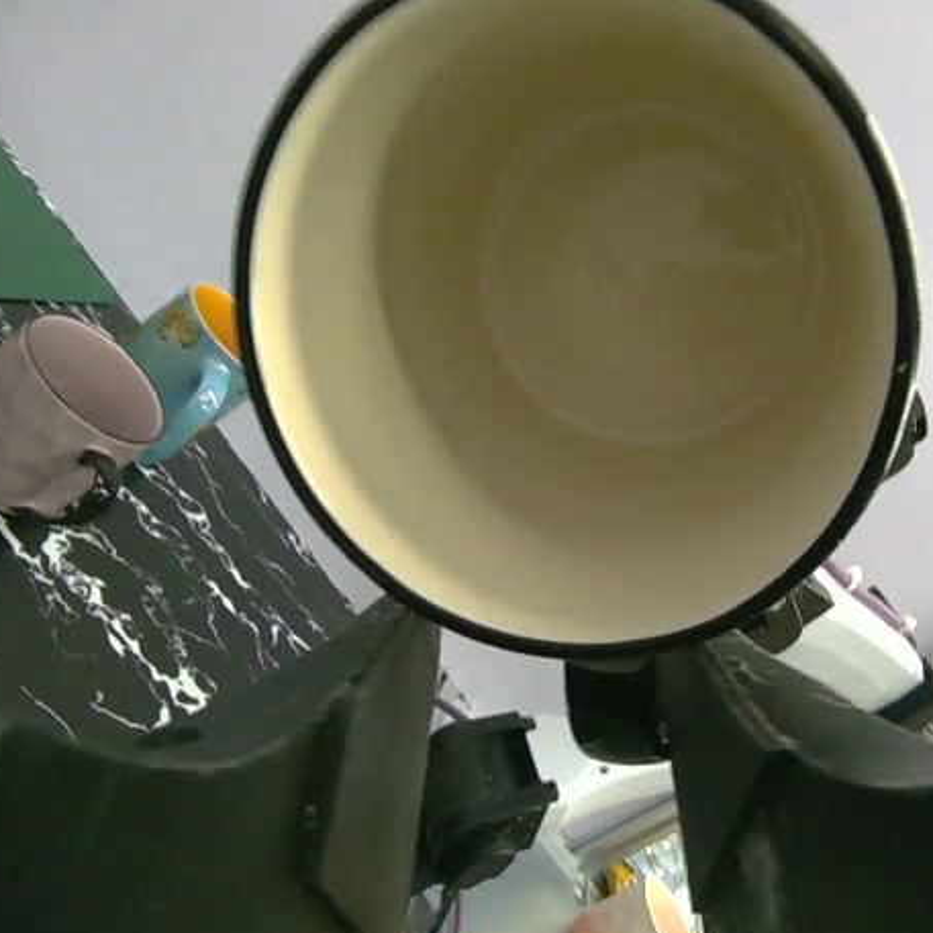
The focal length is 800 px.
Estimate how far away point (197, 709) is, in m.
0.49
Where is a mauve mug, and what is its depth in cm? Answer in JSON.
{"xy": [37, 433], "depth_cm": 41.2}
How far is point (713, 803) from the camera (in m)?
0.10
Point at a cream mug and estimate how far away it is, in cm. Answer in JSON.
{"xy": [578, 270], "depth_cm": 14.7}
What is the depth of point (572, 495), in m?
0.14
